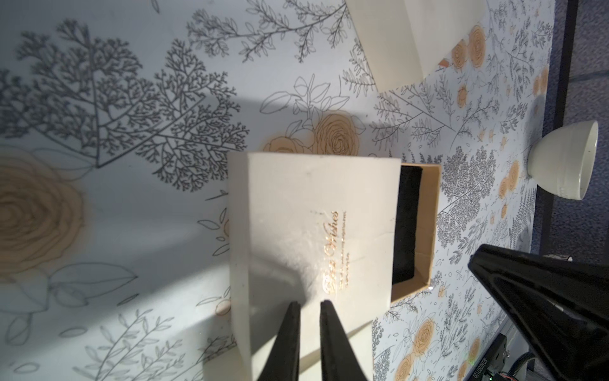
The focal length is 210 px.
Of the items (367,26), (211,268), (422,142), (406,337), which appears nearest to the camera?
(211,268)

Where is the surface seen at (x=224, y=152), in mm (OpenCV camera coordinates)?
(-41, -17, 107)

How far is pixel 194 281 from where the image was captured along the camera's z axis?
0.107 metres

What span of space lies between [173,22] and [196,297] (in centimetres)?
11.9

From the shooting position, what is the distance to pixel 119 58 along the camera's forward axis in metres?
0.082

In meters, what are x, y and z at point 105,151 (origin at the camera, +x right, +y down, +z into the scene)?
(-0.079, -0.014, 0.084)

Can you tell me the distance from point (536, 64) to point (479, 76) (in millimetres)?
205

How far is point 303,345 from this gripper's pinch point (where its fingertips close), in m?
0.020

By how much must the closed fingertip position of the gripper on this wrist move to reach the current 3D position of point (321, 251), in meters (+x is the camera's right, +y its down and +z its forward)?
(0.008, -0.023, 0.006)

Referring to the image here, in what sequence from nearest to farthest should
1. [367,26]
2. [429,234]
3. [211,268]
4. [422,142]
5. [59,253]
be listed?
1. [59,253]
2. [211,268]
3. [367,26]
4. [429,234]
5. [422,142]

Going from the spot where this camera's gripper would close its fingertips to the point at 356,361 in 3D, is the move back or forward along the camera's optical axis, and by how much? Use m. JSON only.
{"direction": "back", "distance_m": 0.033}

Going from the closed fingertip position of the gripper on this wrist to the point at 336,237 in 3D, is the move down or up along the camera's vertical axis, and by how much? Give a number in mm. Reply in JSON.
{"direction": "up", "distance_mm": 28}

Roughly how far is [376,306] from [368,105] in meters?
0.126

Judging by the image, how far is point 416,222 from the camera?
17.2cm

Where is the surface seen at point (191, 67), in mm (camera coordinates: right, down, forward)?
(-51, -51, 95)

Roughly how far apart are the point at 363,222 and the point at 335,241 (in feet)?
0.068

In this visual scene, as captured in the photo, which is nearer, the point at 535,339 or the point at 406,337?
the point at 535,339

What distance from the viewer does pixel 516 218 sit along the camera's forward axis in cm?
38.0

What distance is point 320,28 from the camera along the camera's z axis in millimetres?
127

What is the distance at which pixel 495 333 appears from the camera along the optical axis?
40.0 cm

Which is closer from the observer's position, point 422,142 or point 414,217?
point 414,217

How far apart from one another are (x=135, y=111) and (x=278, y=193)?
2.62 inches

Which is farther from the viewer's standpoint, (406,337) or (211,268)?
(406,337)

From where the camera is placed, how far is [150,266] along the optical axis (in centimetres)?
9.6

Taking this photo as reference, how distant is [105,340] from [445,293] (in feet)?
1.038

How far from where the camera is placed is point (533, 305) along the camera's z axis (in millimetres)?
125

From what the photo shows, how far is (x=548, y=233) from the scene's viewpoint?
0.468 m
